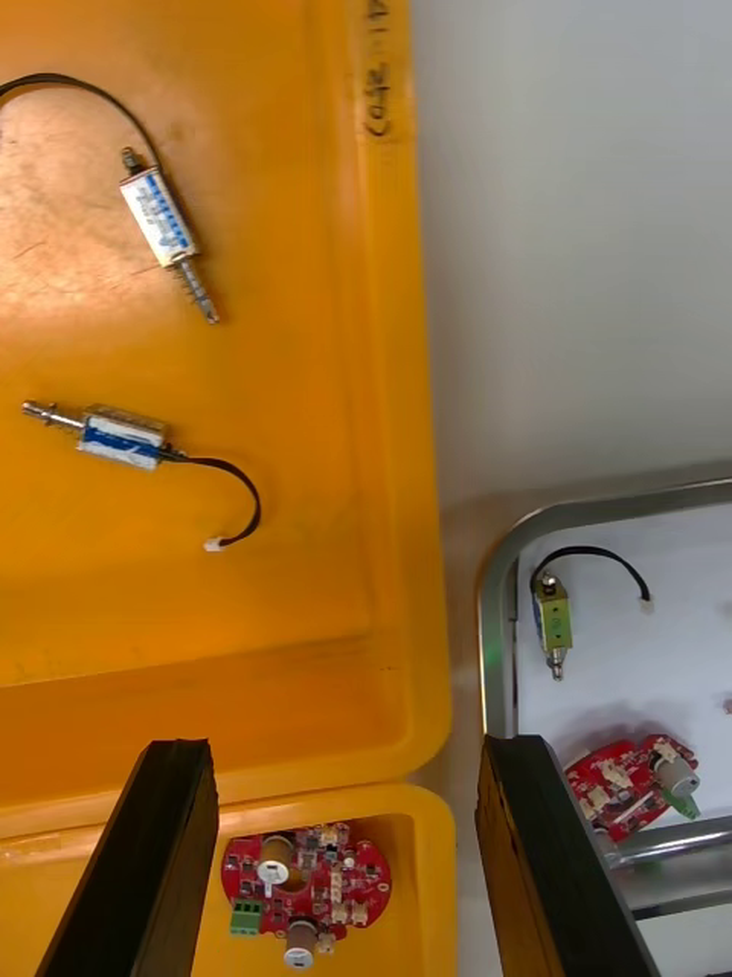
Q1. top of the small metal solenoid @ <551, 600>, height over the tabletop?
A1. 1.6 cm.

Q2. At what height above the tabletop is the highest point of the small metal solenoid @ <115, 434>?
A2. 1.8 cm.

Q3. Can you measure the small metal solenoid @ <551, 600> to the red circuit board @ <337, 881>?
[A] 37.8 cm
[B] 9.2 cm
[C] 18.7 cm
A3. C

